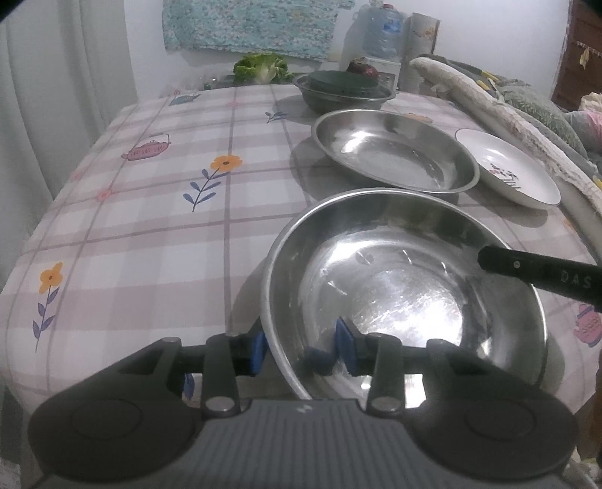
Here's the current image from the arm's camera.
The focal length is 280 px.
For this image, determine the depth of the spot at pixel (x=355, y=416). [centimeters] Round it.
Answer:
~6 centimeters
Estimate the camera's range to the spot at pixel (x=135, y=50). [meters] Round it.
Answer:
~1.09 meters
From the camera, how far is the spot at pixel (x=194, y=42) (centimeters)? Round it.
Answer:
~145 centimeters
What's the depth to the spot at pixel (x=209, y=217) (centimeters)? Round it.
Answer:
~23 centimeters
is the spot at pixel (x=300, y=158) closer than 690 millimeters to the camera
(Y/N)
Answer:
Y
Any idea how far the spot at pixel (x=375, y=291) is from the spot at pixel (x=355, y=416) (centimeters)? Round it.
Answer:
~14 centimeters
